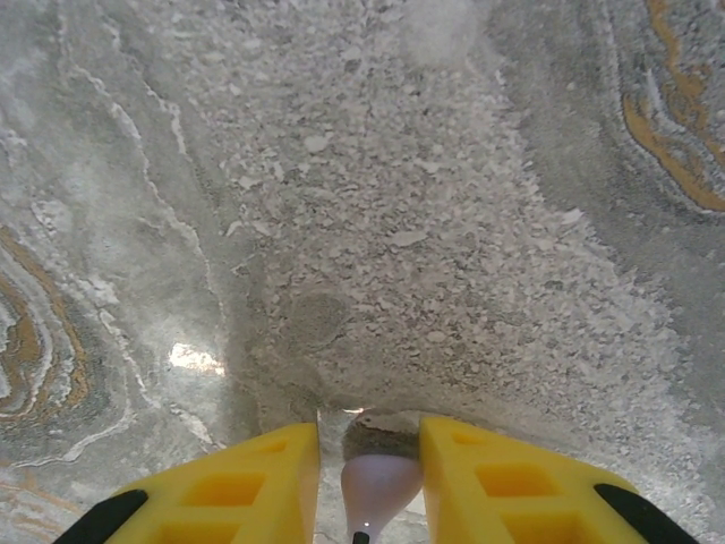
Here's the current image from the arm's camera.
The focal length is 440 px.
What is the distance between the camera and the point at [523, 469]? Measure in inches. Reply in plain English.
The point at [523, 469] has a depth from the camera of 2.8 inches.
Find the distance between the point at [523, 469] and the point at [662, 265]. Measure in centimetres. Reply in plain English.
Straight-line distance, the point at [523, 469] to the point at [662, 265]: 4.6 centimetres.
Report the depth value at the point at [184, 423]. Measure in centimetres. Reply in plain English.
Relative to the camera, the point at [184, 423] sits at a depth of 9.1 centimetres.
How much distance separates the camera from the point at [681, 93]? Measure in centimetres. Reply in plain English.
From where the picture was taken, the point at [681, 93] is about 7.2 centimetres away.
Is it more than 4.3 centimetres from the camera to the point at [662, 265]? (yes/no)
yes
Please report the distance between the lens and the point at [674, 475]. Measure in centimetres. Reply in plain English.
The point at [674, 475] has a depth from the camera of 9.6 centimetres.
